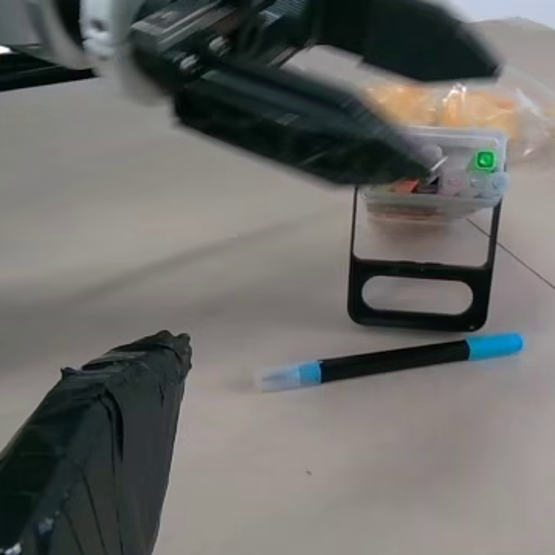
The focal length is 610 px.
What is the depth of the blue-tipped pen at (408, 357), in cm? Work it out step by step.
Actual size ≈ 14.3 cm
Endpoints: (260, 381), (524, 340)
Apparent size = √((524 - 260)² + (381 - 340)²) = 267 px
Distance from the camera = focal length × actual size / apparent size = 610 × 14.3 / 267 = 32.7 cm
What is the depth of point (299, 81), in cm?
16.1
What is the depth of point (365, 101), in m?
0.159
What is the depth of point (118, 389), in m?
0.074
